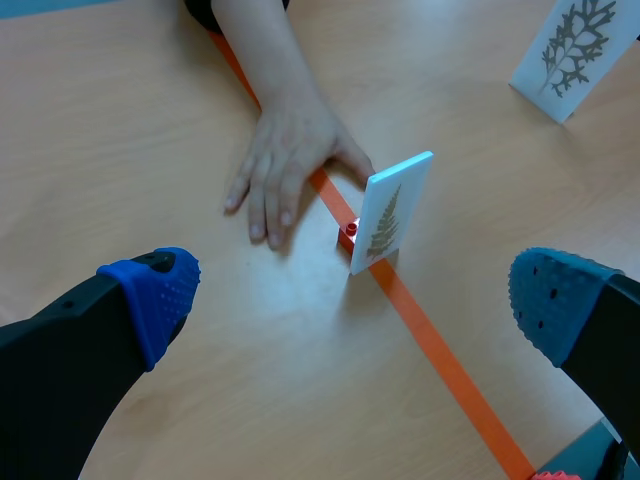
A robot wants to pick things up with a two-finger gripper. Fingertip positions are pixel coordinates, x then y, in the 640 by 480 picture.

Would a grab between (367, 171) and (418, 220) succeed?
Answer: Yes

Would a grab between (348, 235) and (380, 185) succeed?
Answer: No

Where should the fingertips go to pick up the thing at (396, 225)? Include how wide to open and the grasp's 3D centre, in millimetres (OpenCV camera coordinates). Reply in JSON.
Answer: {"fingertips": [[347, 219], [437, 176]], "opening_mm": 85, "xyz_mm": [52, -37, 286]}

